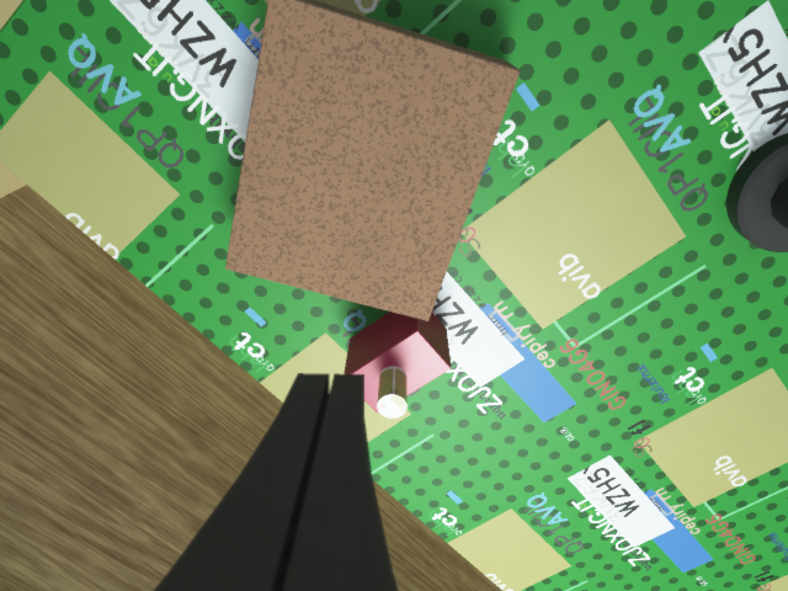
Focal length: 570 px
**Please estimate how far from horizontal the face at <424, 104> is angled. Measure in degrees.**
0°

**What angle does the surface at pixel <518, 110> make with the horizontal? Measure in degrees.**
0°

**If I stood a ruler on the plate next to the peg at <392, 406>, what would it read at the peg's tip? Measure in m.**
0.036 m

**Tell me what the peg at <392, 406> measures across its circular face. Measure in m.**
0.022 m

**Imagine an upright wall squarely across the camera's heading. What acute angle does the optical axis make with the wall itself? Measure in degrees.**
28°

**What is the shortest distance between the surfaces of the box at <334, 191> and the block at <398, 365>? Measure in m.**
0.005 m

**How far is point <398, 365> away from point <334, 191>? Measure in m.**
0.145 m

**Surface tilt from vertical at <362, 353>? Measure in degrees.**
0°

